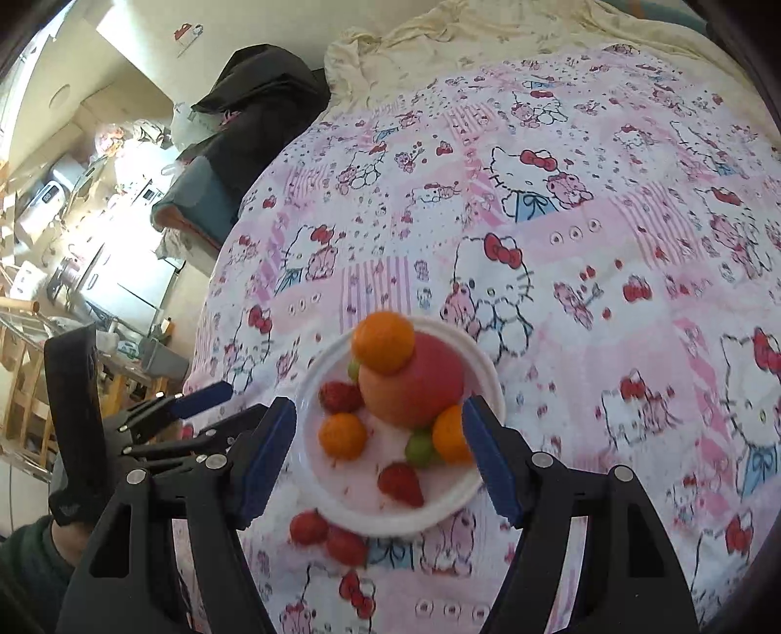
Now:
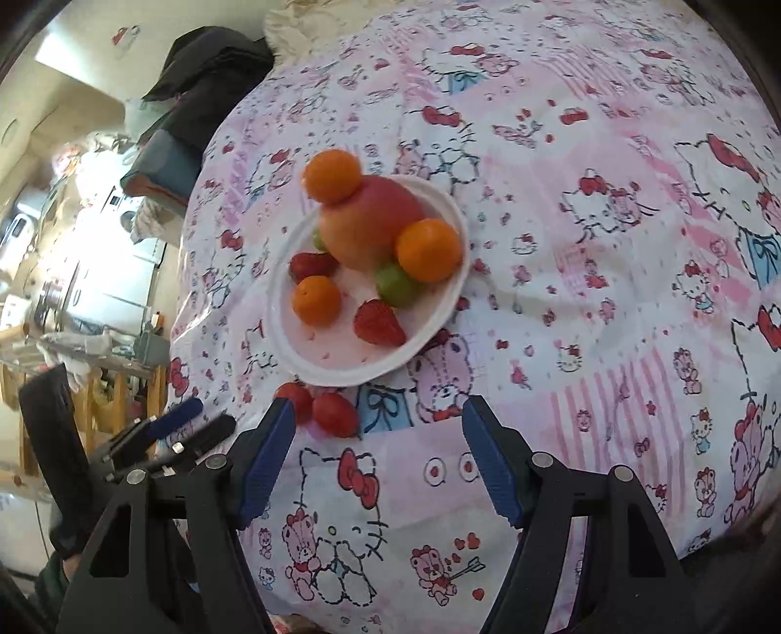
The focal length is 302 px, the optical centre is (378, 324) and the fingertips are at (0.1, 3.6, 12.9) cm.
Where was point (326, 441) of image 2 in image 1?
[334, 561]
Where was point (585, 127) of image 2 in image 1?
[644, 309]
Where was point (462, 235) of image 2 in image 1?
[497, 413]
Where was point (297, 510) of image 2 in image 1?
[296, 603]
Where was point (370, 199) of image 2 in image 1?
[418, 376]
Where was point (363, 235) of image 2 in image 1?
[403, 409]
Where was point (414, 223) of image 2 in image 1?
[452, 408]
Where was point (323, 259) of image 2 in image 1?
[355, 395]
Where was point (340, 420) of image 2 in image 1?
[350, 550]
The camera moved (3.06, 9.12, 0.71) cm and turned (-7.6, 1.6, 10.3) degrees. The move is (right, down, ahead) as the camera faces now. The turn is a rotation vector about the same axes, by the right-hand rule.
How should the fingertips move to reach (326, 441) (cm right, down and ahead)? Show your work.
Same point in image 1: (334, 561)
Lens distortion: too large to triangulate
Estimated depth ≈ 21.4 cm
Right of the camera ≈ -3.9 cm
Down from the camera ≈ 8.8 cm
From the fingertips = (right, down, depth) − fingertips = (-3.9, 8.8, 21.4) − (0.1, 3.6, 12.9) = (-4.0, 5.2, 8.5) cm
Between the fingers? no
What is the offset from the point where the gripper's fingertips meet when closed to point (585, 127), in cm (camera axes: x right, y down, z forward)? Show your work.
Same point in image 1: (644, 309)
Lens distortion: too large to triangulate
Estimated depth ≈ 16.6 cm
Right of the camera ≈ 17.3 cm
Down from the camera ≈ -16.5 cm
From the fingertips = (right, down, depth) − fingertips = (17.3, -16.5, 16.6) − (0.1, 3.6, 12.9) = (17.2, -20.1, 3.7) cm
Between the fingers? no
